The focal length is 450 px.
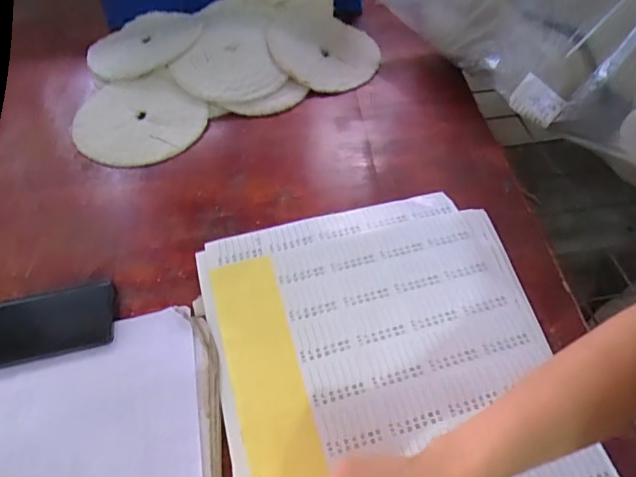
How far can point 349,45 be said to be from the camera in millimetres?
793

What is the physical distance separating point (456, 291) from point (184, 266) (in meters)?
0.31

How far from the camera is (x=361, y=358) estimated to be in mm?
459

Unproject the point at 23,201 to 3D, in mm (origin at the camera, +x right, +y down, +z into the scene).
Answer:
(-385, -48, 592)

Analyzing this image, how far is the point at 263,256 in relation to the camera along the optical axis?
0.53m

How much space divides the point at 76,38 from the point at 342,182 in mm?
605

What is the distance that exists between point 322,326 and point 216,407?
0.429 feet

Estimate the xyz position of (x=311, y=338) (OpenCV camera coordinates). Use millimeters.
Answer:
(-7, 104, 469)

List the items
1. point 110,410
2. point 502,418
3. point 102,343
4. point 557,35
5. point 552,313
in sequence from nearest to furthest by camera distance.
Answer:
1. point 502,418
2. point 110,410
3. point 102,343
4. point 552,313
5. point 557,35

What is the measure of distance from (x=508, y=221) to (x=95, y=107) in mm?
608

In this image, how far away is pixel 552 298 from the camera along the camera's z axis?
518 millimetres

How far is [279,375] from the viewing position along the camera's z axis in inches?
17.48

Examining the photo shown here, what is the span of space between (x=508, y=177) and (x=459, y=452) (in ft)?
1.43

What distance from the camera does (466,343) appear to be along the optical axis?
469 millimetres

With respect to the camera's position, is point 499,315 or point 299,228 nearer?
point 499,315

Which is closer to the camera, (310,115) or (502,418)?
(502,418)

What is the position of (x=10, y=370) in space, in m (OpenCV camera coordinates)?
(-0.298, 0.128, 0.439)

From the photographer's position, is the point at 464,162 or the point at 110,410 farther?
the point at 464,162

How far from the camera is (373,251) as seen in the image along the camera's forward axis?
1.741 ft

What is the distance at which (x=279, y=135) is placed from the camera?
660 mm

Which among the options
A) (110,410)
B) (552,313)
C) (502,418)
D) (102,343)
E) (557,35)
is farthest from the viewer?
(557,35)

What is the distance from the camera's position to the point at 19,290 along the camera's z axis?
1.660ft

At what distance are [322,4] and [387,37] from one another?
13.3 centimetres
